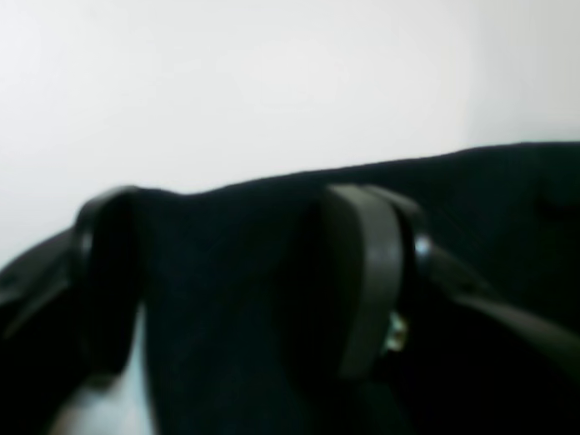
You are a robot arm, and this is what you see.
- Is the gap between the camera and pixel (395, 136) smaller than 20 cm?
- Yes.
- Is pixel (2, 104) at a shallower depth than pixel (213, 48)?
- Yes.
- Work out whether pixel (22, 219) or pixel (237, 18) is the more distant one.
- Pixel (237, 18).
